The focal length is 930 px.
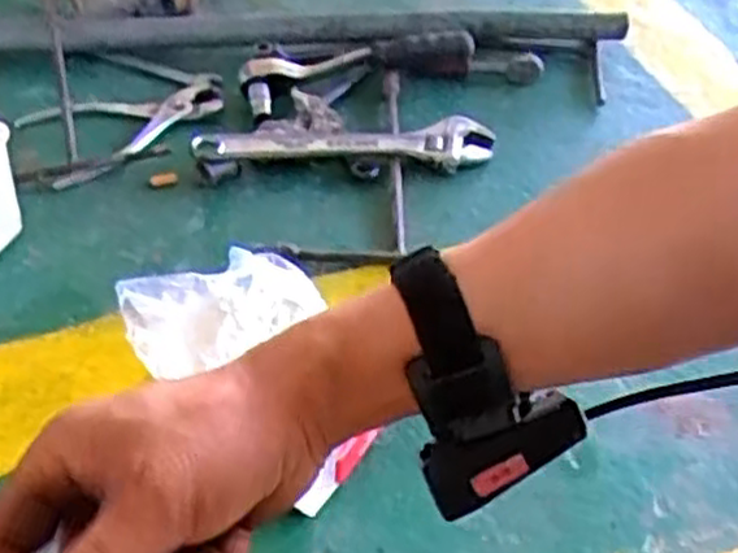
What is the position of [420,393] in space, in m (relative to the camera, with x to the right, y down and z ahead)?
(0.019, 0.045, 0.351)

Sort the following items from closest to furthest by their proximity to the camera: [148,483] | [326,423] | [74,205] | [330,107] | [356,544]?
[148,483] → [326,423] → [356,544] → [74,205] → [330,107]

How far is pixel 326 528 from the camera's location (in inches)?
23.87

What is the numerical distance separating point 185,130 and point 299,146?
116 millimetres

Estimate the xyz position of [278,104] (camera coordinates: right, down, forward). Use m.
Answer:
(-0.087, -0.167, 0.896)

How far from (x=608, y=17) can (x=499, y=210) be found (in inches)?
13.55

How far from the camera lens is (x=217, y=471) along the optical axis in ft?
1.004

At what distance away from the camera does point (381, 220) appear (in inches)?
32.60

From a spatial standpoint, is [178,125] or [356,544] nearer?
[356,544]

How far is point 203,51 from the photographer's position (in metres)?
0.962

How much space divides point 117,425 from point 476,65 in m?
0.761

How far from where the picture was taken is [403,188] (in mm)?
830

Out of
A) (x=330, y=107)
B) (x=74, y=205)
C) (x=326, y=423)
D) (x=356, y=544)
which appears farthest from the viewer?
(x=330, y=107)

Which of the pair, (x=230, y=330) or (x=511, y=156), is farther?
(x=511, y=156)

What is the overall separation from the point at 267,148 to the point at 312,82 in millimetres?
109

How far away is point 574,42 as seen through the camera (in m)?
1.037

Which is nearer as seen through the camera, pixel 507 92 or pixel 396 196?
pixel 396 196

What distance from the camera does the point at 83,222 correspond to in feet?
2.629

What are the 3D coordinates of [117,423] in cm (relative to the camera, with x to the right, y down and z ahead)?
(-8.6, 5.1, 31.8)

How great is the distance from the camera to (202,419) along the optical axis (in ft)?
1.036

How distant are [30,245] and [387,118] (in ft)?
1.240

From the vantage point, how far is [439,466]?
0.377 metres

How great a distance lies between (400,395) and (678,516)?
35.6 cm
